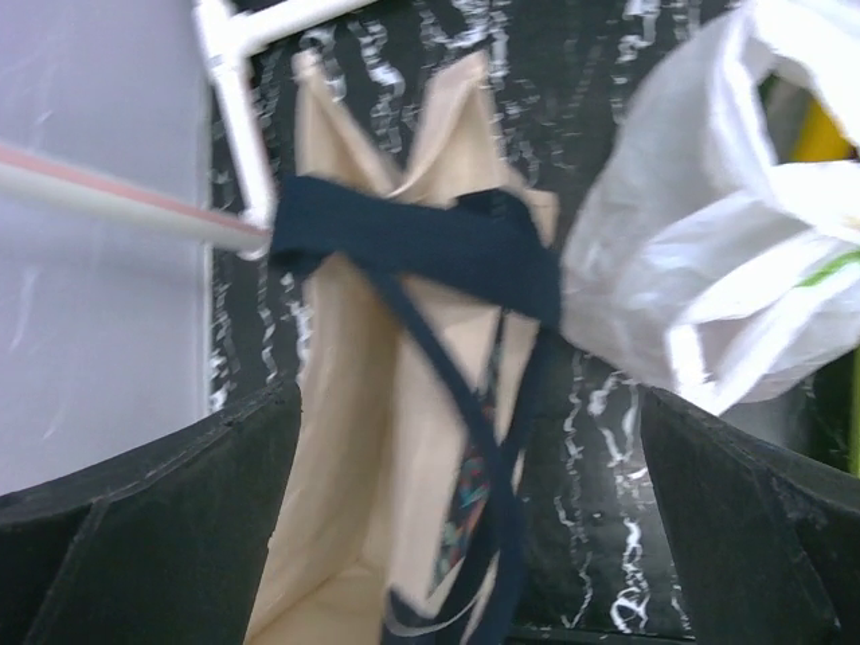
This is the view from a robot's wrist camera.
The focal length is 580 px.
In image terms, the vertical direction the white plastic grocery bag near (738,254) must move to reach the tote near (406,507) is down.
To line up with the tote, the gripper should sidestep left.
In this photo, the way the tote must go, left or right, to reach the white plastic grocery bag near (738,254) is right.
